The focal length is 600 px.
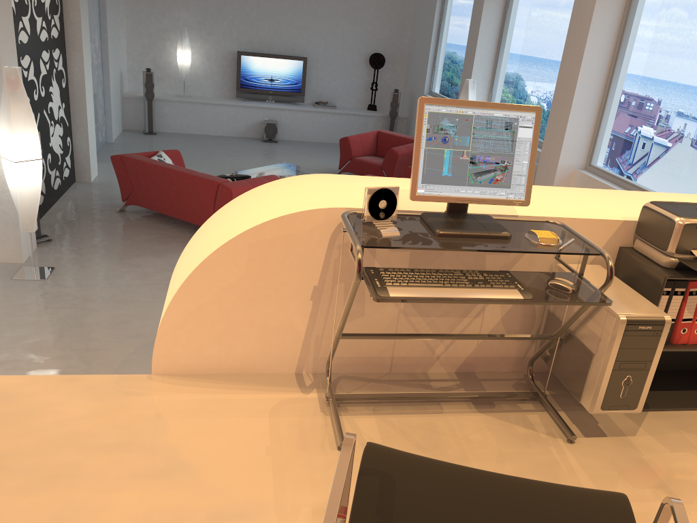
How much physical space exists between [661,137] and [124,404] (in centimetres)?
476

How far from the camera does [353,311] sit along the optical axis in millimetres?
2475

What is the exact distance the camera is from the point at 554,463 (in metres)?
2.17

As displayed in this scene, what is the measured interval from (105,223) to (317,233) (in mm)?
5148

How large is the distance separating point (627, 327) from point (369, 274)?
0.92 m

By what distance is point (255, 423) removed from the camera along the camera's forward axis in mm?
2212

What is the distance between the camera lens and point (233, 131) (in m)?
11.8

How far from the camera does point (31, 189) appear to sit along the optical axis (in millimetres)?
5070

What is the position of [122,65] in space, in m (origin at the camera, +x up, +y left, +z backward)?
(3.63, 4.17, -11.16)

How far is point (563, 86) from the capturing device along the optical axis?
6.04 metres

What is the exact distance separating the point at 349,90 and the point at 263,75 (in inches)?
71.1

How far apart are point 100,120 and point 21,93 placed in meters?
5.37

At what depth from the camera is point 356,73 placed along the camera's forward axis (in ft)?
40.5

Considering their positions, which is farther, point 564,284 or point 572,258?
point 572,258

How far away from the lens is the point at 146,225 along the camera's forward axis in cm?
684

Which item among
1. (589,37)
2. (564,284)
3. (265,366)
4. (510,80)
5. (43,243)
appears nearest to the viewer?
(564,284)

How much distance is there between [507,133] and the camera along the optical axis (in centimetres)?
214

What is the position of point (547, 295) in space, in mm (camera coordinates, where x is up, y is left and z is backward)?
(-114, -661, -2004)

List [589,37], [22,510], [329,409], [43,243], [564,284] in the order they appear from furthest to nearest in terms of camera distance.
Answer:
[43,243] → [589,37] → [329,409] → [564,284] → [22,510]

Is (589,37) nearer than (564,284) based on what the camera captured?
No

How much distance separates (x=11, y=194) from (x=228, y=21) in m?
7.63

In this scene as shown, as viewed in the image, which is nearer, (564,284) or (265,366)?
(564,284)

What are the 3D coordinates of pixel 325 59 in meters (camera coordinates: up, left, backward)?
(4.06, 0.46, -12.14)
